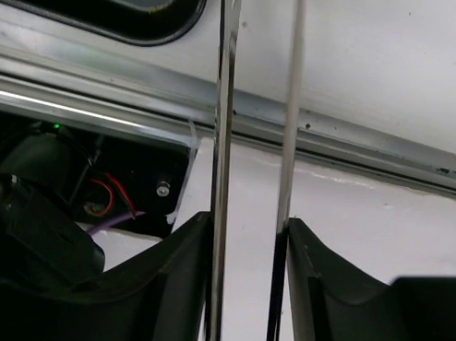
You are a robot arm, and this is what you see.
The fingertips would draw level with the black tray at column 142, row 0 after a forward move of 14cm.
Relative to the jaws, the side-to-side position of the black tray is 7cm to the left.
